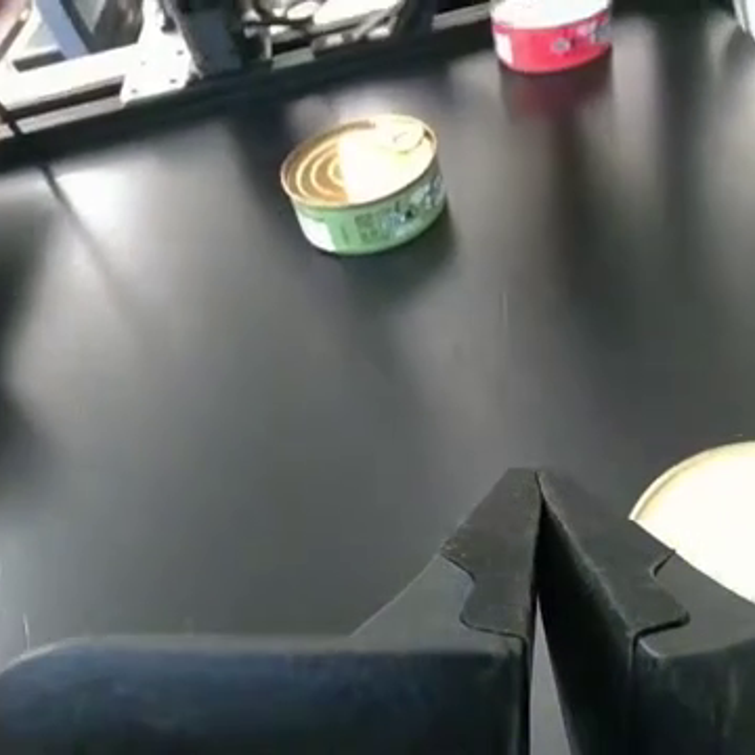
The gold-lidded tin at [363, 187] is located 27.9 cm from the end effector's fingertips.
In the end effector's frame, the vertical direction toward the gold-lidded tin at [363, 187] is up.
